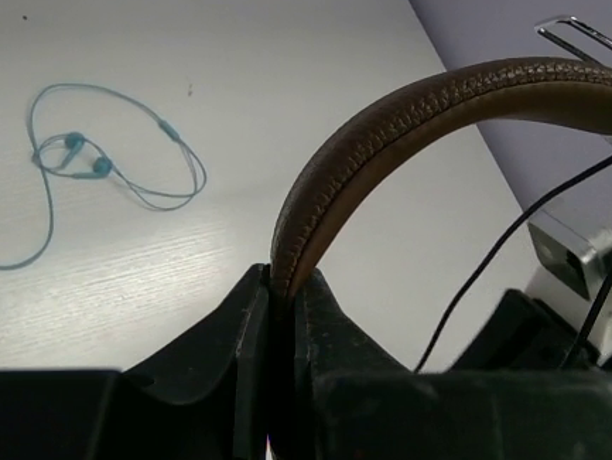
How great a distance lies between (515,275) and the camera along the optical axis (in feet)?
2.470

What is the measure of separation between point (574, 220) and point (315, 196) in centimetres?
21.8

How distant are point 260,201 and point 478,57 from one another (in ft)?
1.507

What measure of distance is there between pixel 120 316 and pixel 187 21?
358mm

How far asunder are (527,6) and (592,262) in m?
0.608

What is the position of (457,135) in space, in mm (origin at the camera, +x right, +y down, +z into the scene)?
(224, -141, 815)

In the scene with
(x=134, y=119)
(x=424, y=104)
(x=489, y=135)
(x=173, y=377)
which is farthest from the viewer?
(x=489, y=135)

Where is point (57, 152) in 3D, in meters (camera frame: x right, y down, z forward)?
(-0.226, -0.071, 0.499)

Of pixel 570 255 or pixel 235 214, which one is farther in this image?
pixel 235 214

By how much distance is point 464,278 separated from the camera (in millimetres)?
700

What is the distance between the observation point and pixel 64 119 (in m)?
0.515

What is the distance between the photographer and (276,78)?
67.5cm

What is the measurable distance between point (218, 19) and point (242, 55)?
0.183 ft

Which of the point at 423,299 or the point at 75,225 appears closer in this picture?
the point at 75,225

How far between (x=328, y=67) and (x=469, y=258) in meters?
0.313

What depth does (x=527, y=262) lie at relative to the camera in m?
0.777

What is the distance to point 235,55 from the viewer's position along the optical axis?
25.80 inches

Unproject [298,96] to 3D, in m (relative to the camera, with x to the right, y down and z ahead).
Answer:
(-0.009, -0.165, 0.682)

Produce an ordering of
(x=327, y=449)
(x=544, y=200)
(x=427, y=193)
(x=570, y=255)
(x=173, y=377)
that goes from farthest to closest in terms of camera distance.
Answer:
(x=427, y=193)
(x=544, y=200)
(x=570, y=255)
(x=173, y=377)
(x=327, y=449)

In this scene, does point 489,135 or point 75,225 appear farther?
point 489,135

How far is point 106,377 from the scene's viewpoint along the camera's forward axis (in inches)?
1.46

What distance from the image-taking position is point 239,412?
7.4 cm

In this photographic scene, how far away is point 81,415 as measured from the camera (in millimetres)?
33
